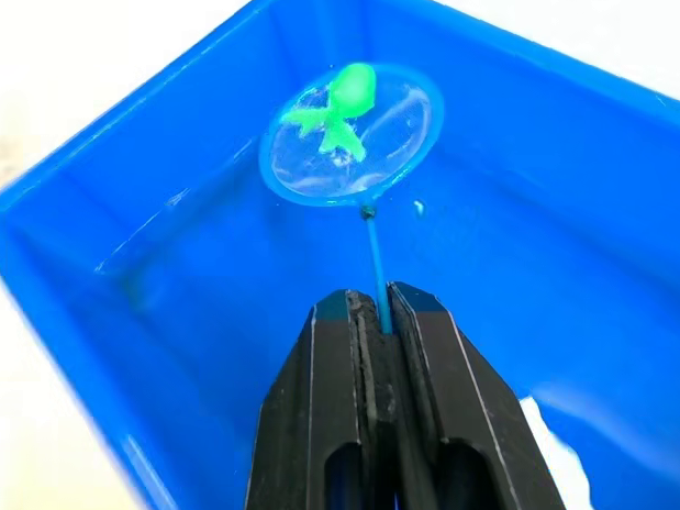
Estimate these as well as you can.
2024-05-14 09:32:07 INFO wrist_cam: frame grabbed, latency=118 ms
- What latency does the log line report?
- 118 ms
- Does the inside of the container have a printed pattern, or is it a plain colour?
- It is a plain colour with no printed pattern, just some shiny highlights.
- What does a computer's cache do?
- It keeps recently or often used data close at hand so it can be fetched faster.
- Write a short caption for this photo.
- Gripper holding a small net with a green toy
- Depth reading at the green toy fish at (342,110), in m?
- Maybe 0.166 metres.
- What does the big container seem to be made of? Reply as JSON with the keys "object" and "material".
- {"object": "container", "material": "plastic"}
